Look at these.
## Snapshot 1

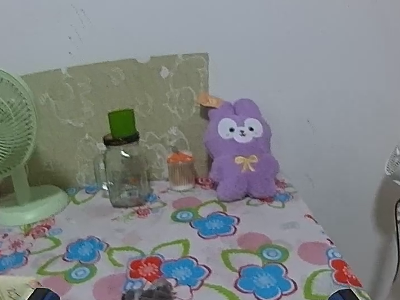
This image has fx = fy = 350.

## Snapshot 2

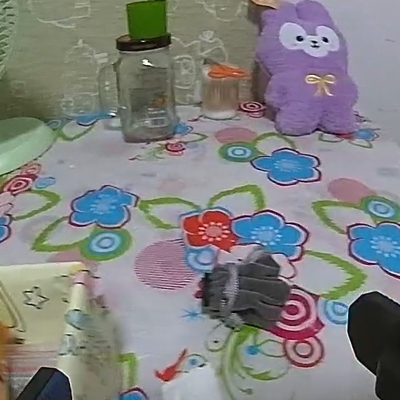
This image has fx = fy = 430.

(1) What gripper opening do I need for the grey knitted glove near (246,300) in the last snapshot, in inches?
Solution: 2 in.
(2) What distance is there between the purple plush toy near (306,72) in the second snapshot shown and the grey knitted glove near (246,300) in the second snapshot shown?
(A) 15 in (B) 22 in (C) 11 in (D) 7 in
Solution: (A)
